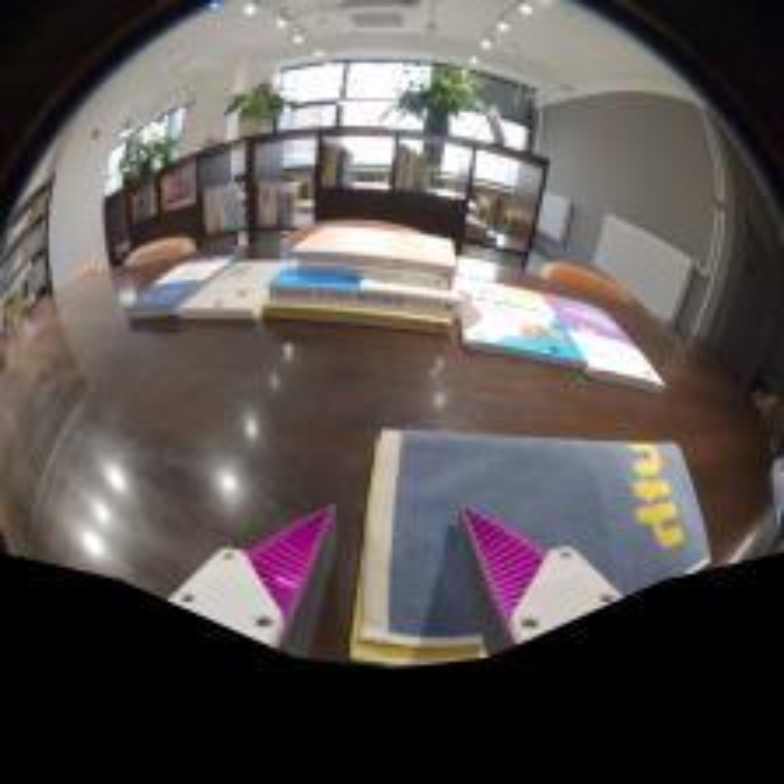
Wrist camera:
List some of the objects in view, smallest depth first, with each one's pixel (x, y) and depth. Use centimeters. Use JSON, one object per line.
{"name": "folded blue cloth", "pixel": [631, 512], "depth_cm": 19.0}
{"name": "book", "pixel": [288, 285], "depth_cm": 37.4}
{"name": "book", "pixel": [274, 309], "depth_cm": 38.8}
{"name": "book", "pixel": [372, 271], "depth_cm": 39.2}
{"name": "book", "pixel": [610, 355], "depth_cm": 39.3}
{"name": "book", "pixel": [344, 246], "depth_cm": 39.5}
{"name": "book", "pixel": [495, 316], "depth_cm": 43.1}
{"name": "book", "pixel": [243, 288], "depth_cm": 43.5}
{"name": "book", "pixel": [183, 281], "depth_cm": 44.0}
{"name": "wooden chair", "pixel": [159, 250], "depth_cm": 73.8}
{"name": "wooden chair", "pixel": [554, 271], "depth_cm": 74.6}
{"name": "dark wooden bookshelf", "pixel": [246, 162], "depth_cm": 110.4}
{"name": "white radiator", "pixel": [554, 211], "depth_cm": 360.4}

